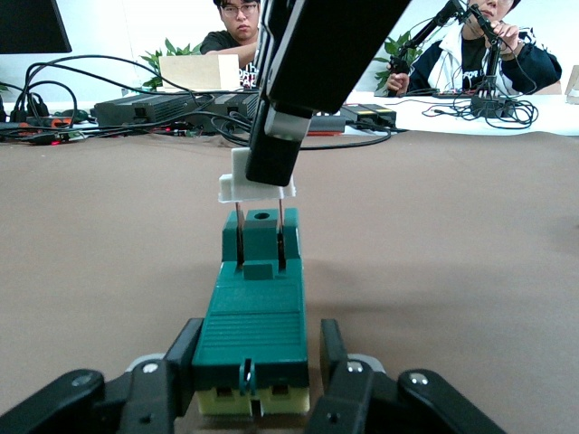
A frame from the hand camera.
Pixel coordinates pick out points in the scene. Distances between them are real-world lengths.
Measure point (181,142) to point (80,283), straight line.
Answer:
The actual distance between point (181,142) and point (80,283) is close to 15.6in.
depth from camera for point (80,283)
Answer:
Relative to the camera, point (80,283) sits at a depth of 8.9in.
what is distance of point (507,210) to the camera
Answer:
Measured from the camera, point (507,210) is 12.4in away.
Point (292,339) is how far from the camera?
Answer:
The distance between the lens and point (292,339) is 5.3in.
